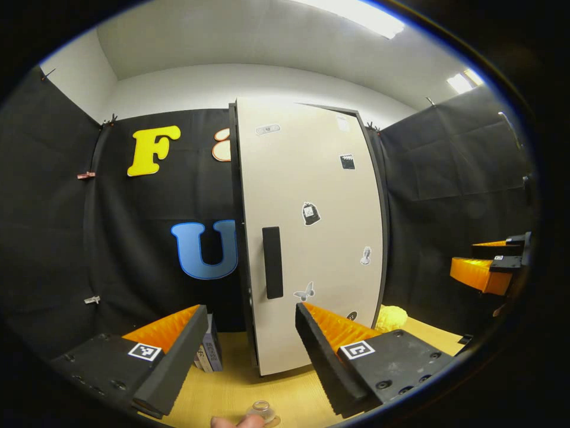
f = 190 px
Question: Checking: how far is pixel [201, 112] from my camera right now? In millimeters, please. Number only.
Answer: 846

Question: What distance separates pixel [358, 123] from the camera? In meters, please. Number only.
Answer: 0.502

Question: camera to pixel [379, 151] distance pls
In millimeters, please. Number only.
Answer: 1297

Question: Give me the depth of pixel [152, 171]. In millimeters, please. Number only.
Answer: 715

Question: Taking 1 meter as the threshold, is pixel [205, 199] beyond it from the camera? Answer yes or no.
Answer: no

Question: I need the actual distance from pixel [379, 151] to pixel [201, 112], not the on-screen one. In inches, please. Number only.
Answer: 50.8

